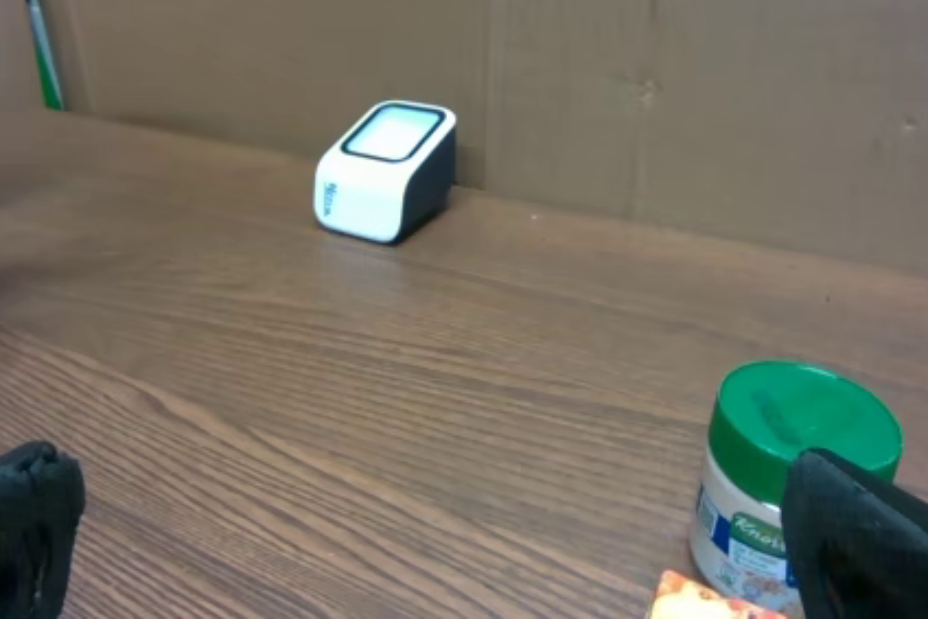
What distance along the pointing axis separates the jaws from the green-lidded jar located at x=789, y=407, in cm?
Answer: Estimated 15.0 cm.
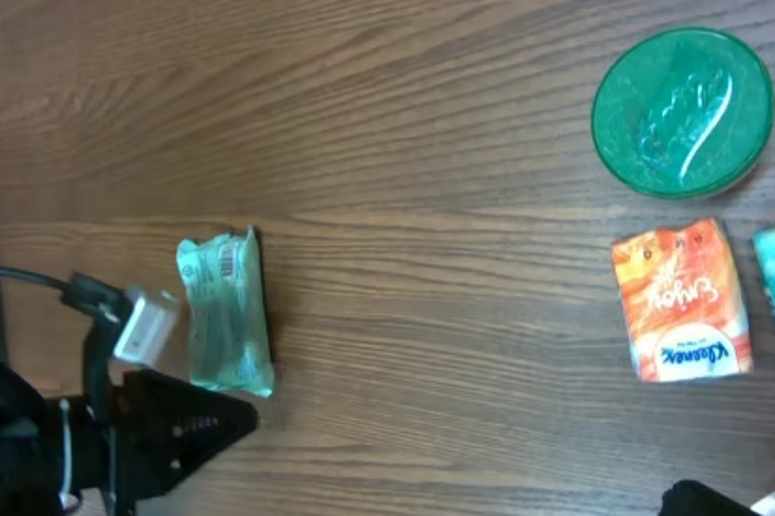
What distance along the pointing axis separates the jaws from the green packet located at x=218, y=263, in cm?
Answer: Estimated 36.1 cm.
